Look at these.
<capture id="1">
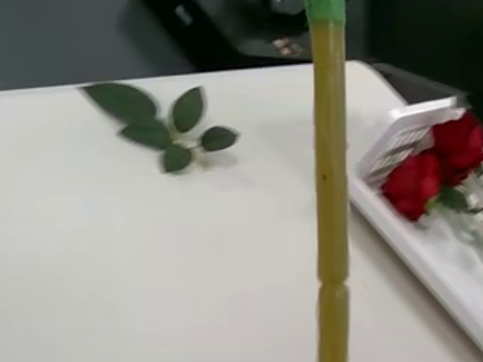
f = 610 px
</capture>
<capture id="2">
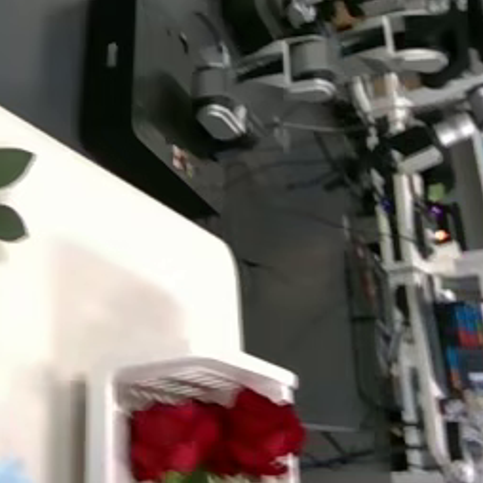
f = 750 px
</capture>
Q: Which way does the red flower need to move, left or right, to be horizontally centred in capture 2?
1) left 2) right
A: 2)
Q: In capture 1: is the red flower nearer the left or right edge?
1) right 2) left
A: 1)
